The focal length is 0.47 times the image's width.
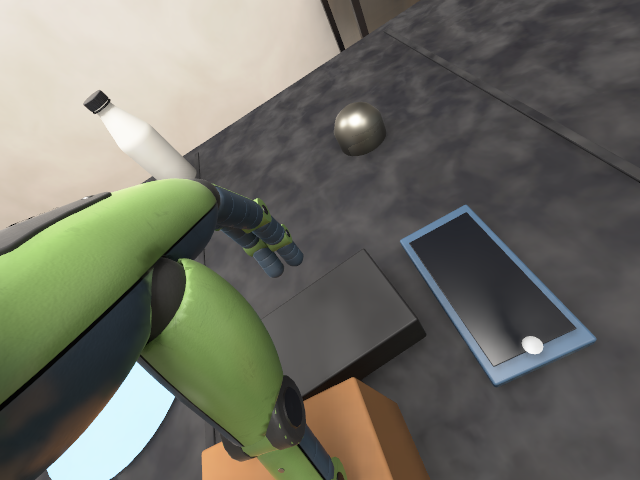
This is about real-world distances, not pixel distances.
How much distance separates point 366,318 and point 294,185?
24.5cm

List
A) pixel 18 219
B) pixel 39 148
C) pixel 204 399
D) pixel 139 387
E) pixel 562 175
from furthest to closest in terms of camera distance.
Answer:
1. pixel 18 219
2. pixel 39 148
3. pixel 139 387
4. pixel 562 175
5. pixel 204 399

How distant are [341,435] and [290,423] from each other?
0.228ft

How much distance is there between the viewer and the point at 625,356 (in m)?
0.19

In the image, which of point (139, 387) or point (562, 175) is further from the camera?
point (139, 387)

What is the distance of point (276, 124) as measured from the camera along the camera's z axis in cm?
54.4

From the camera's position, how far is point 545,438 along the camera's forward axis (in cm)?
18.9

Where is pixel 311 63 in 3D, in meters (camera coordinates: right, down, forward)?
(-0.043, -0.885, 1.557)

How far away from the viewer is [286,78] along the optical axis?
1573 mm

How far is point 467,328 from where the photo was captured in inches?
9.02

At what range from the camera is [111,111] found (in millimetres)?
451

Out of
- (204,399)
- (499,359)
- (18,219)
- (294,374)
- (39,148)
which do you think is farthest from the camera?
(18,219)

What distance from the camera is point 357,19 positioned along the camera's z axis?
1014 mm

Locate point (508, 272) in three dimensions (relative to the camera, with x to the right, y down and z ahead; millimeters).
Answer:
(144, 25, 238)

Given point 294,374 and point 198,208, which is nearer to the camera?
point 198,208

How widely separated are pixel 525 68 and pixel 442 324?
324 millimetres

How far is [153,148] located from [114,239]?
1.638 ft

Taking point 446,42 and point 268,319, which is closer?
point 268,319

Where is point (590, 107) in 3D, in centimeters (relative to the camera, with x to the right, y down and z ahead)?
(26.0, -12.7, 29.9)

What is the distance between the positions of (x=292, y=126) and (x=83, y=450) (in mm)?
498

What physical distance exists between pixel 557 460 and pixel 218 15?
166.9 cm

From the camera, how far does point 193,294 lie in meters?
0.08

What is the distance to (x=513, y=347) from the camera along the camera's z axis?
0.21m
